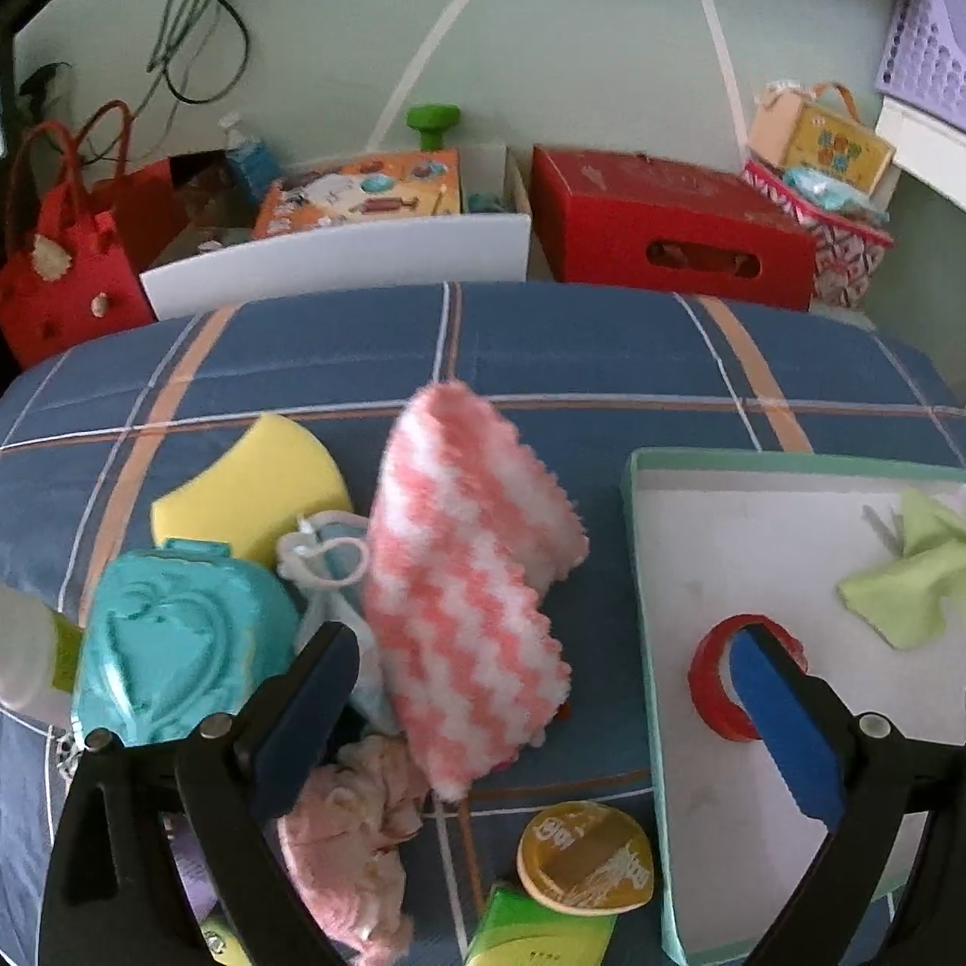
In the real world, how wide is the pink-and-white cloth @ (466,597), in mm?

Somewhere near 58mm.

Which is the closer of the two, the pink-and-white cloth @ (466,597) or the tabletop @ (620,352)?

The pink-and-white cloth, I think.

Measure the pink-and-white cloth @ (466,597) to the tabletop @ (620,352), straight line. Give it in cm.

Just about 22.6cm.

